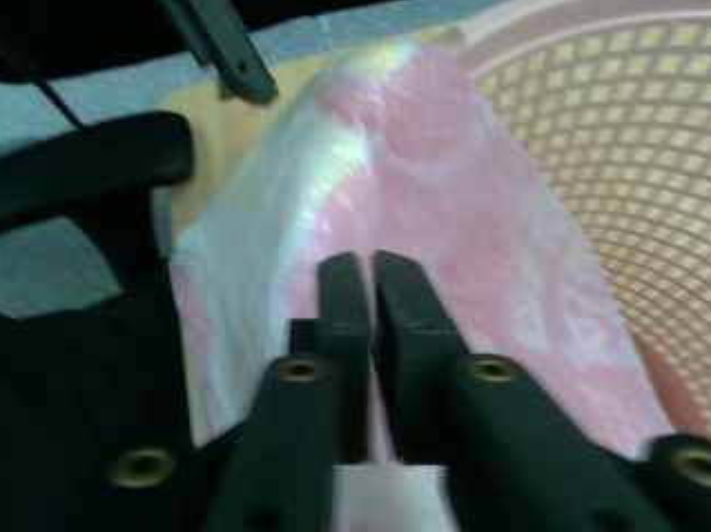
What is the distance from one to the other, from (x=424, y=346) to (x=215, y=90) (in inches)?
20.76

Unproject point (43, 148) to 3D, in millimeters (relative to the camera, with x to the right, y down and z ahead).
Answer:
(-307, -116, 454)

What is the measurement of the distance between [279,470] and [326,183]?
93 millimetres

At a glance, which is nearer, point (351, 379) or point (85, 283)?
point (351, 379)

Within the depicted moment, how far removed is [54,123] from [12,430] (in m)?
1.295

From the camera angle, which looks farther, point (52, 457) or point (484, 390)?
point (52, 457)

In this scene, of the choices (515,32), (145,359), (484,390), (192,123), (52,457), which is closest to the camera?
(484,390)

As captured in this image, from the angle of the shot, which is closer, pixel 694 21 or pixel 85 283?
pixel 694 21

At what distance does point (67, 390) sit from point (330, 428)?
1.344ft

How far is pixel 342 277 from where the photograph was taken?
10.1 cm

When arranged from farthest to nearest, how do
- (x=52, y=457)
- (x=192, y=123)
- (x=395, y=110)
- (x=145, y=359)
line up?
(x=192, y=123) → (x=145, y=359) → (x=52, y=457) → (x=395, y=110)

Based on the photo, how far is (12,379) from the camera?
1.237ft

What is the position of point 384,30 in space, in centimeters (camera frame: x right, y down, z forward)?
(8.0, -67.0, 137.6)

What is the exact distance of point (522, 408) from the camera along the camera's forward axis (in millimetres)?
66

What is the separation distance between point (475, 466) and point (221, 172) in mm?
453

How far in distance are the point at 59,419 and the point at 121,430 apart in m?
0.050

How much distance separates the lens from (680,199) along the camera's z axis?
0.260m

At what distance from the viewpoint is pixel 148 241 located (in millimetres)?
572

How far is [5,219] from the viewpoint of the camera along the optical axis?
432 mm

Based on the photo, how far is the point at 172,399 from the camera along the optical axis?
1.315ft

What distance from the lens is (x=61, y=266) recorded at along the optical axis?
116.6 cm

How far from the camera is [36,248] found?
119.4 cm

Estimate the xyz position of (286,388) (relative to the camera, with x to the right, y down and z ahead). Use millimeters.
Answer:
(-10, 17, 69)
